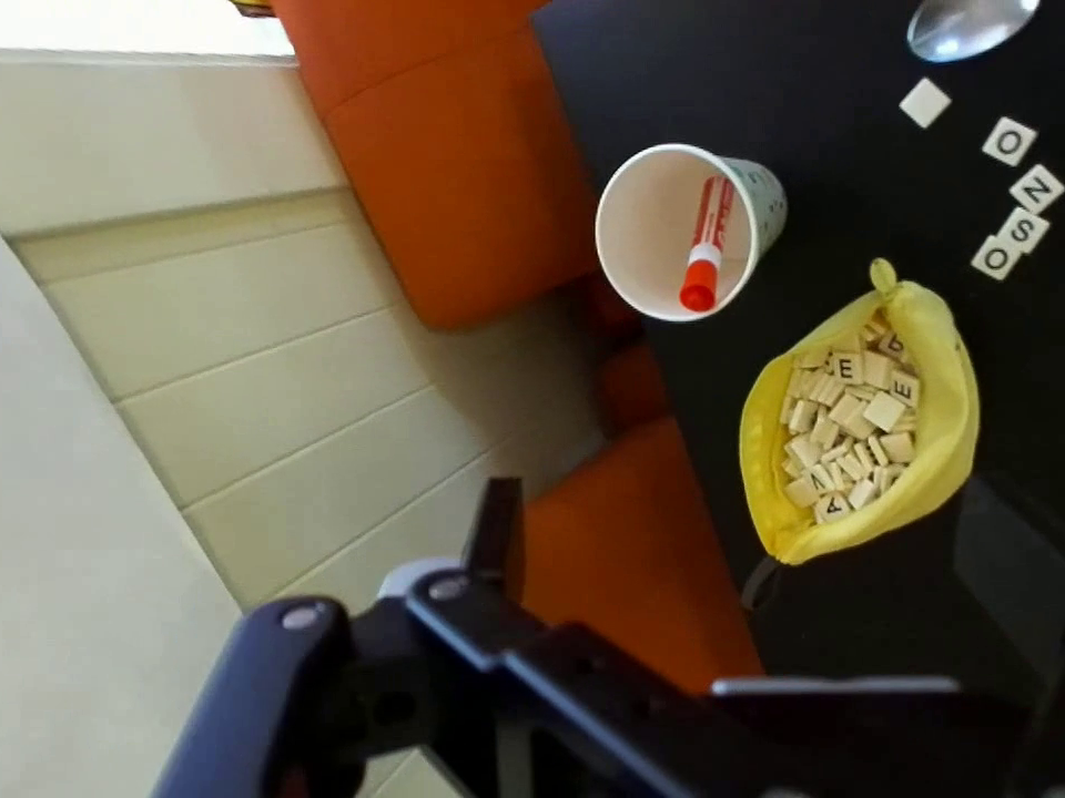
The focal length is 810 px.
Operator: Reading the picture as a north-up map, is the white paper cup further south than the yellow pouch?
A. yes
B. no
Robot: B.
Operator: Scanning upward from the bottom edge of the image, which of the yellow pouch or the white paper cup do you hit last?
A. the yellow pouch
B. the white paper cup
Robot: B.
Operator: Seen through the front of a slide of this image, which side holds the yellow pouch, right or left?
A. left
B. right
Robot: B.
